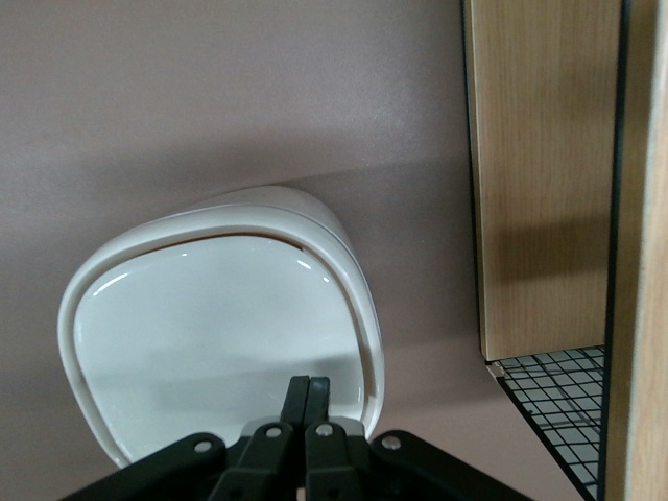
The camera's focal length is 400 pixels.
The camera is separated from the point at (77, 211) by 291 millimeters.
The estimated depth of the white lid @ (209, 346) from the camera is 166 millimeters.
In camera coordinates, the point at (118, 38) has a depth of 264 millimeters.
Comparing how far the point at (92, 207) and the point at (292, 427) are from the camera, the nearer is the point at (292, 427).
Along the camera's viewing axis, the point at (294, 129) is 283 millimeters out.
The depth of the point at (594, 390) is 274 millimeters.
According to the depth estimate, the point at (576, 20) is 248 millimeters from the camera.
